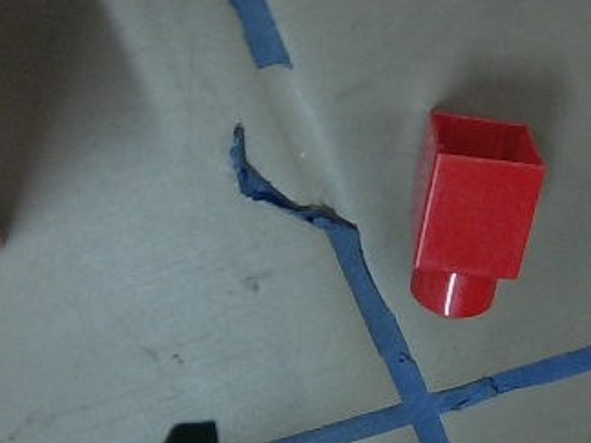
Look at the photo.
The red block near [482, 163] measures 3 cm across.
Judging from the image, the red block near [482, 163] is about 6 cm long.
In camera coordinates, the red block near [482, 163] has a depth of 23 cm.
